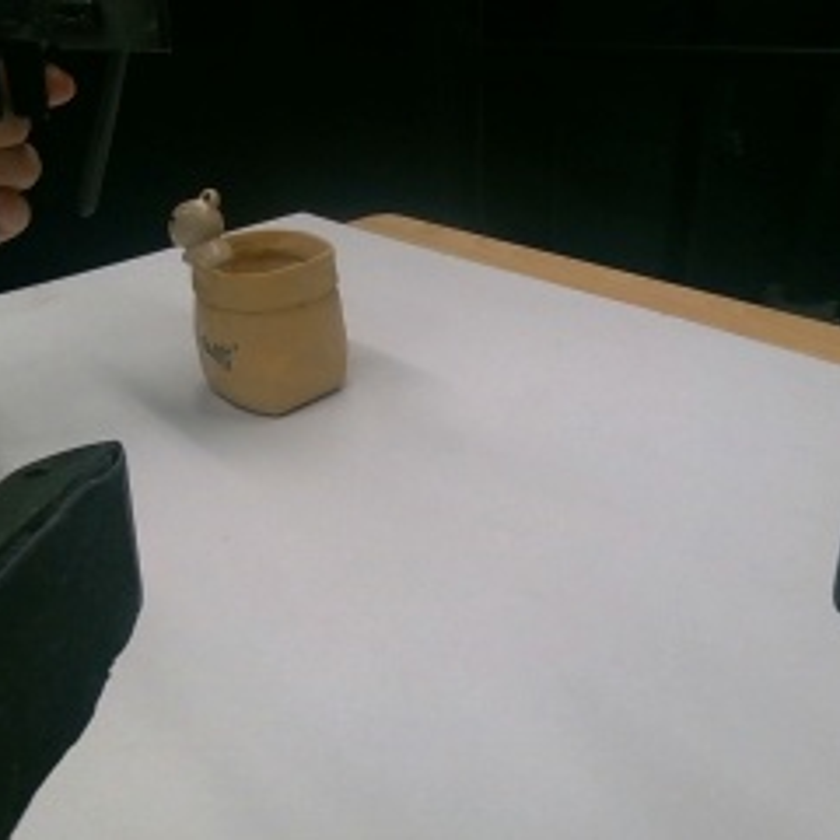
breadth of the pot ... 8 cm
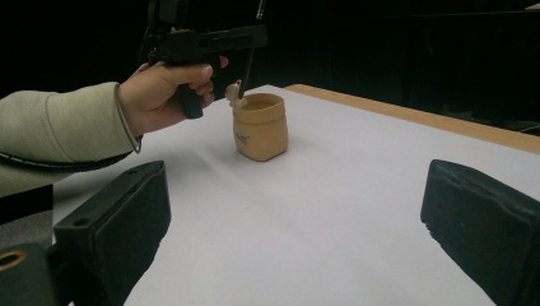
breadth of the cup ... 7 cm
